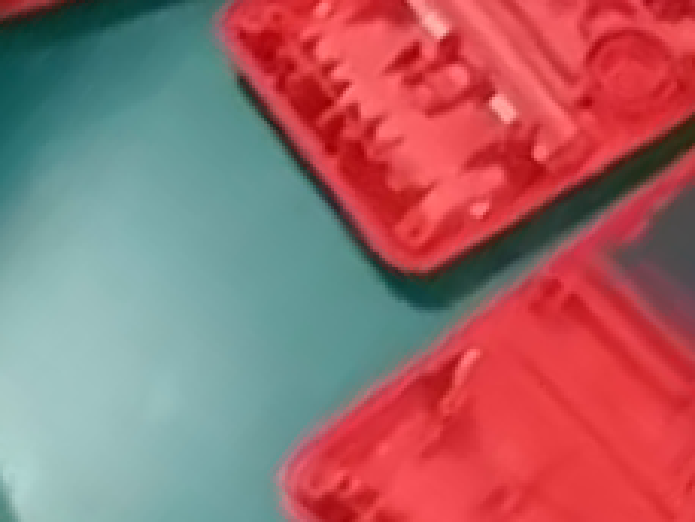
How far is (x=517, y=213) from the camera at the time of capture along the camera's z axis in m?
0.35

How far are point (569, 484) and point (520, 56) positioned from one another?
80 mm

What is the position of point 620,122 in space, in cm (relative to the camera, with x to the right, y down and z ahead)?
(4.6, -2.3, 36.0)

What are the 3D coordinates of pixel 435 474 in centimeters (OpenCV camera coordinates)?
(1.4, 3.4, 33.3)

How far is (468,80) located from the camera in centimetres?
36.8

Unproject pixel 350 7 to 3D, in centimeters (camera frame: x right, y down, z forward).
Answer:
(0.1, -4.4, 37.2)

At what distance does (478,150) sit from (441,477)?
6.1 cm

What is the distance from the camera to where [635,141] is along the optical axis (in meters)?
0.36

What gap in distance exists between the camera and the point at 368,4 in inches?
14.67

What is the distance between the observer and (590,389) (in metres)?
0.34

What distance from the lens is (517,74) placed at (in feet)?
1.21

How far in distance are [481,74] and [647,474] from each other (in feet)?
0.26

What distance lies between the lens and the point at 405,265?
0.35 metres

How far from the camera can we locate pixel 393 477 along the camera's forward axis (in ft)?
1.09

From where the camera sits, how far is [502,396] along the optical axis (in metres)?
0.34
